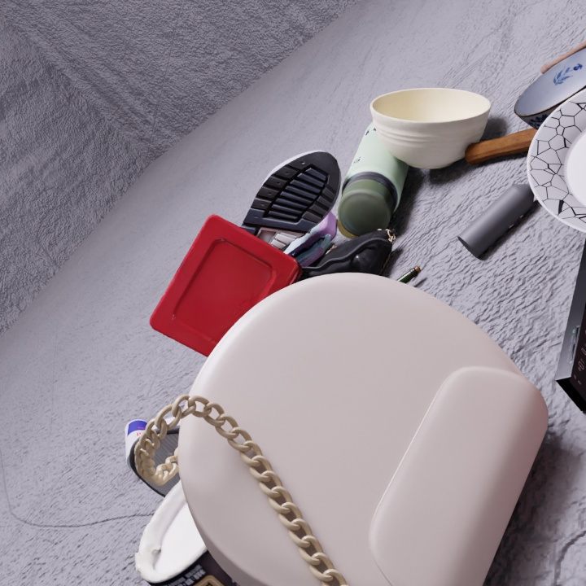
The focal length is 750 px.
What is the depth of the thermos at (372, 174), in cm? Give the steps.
Opposite edges: (382, 139), (341, 233)
Actual size across the view ≈ 13.6 cm
Size in the image = √((382 − 341)² + (233 − 139)²) = 103 px
Depth = focal length × actual size / size in the image = 750 × 13.6 / 103 = 99.0 cm
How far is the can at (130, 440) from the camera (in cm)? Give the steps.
Opposite edges: (142, 419), (129, 467)
Actual size across the view ≈ 6.2 cm
Size in the image = √((142 − 129)² + (467 − 419)²) = 50 px
Depth = focal length × actual size / size in the image = 750 × 6.2 / 50 = 93.0 cm
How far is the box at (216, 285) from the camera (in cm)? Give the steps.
Opposite edges: (258, 237), (193, 350)
Actual size across the view ≈ 15.6 cm
Size in the image = √((258 − 193)² + (350 − 237)²) = 130 px
Depth = focal length × actual size / size in the image = 750 × 15.6 / 130 = 90.0 cm
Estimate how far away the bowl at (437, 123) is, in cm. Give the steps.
Opposite edges: (370, 111), (489, 111)
Actual size across the view ≈ 15.3 cm
Size in the image = 489 − 370 = 119 px
Depth = focal length × actual size / size in the image = 750 × 15.3 / 119 = 96.4 cm
